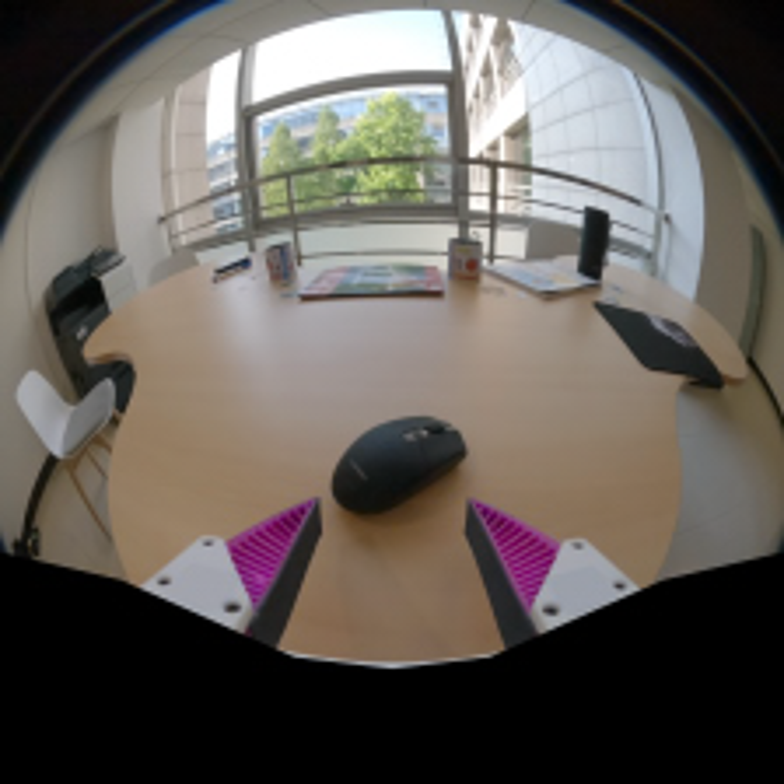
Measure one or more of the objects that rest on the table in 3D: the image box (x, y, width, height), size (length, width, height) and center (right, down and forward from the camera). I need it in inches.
- black computer mouse: [332, 416, 134, 98], [4.0, 2.0, 1.5], [0.2, 2.2, 8.8] in

